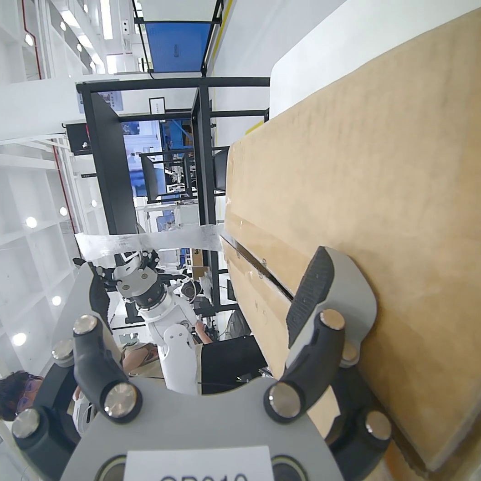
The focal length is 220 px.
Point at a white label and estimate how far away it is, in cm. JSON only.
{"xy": [235, 463], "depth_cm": 4.6}
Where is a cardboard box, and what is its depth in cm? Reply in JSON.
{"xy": [396, 176], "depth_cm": 7.2}
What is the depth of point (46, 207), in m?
3.87
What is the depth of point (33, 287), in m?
3.49
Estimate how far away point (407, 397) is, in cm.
6.7
